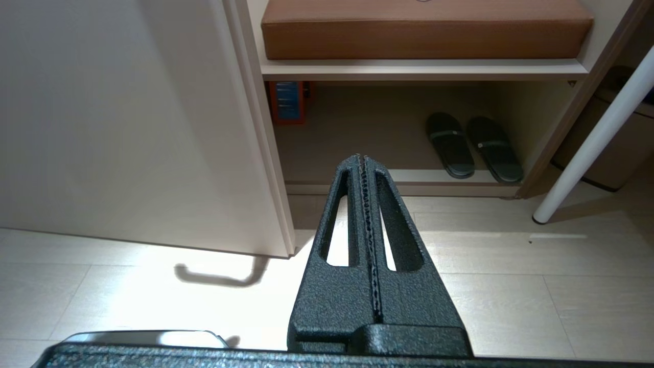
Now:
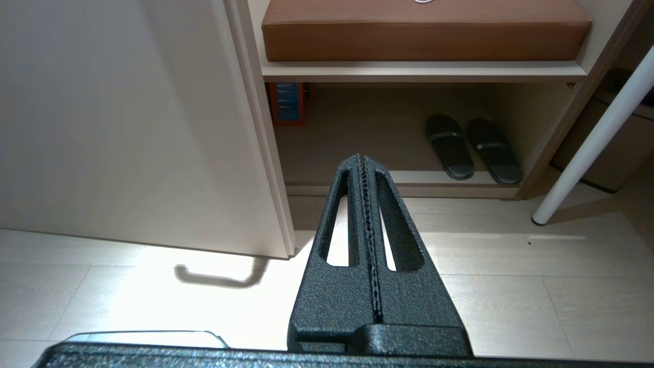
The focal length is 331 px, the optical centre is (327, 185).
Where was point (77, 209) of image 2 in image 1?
[77, 209]
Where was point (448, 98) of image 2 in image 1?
[449, 97]
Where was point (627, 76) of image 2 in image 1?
[629, 74]
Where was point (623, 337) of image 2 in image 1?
[624, 336]
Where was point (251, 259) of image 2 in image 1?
[251, 259]
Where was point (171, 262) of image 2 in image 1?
[172, 261]
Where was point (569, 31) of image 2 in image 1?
[571, 29]
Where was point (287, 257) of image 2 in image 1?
[287, 256]
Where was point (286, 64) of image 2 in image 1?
[286, 63]
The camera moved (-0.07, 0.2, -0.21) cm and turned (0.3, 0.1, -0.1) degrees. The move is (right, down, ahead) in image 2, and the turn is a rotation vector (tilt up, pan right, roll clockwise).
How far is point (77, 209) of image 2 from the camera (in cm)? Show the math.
In image 1: (77, 209)
Lens distortion: small
Without the rotation = (77, 209) rotated by (-0.3, -0.1, 0.1) degrees = (76, 210)
Parallax in x = 76 - 77 = -1 px, too small to triangulate
Estimated depth ≈ 85.0 cm
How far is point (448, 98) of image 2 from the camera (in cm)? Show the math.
In image 1: (449, 97)
Lens distortion: small
Without the rotation = (449, 97) rotated by (-0.3, -0.1, 0.1) degrees = (448, 99)
Parallax in y = 99 - 98 = 1 px, too small to triangulate
Estimated depth ≈ 120.9 cm
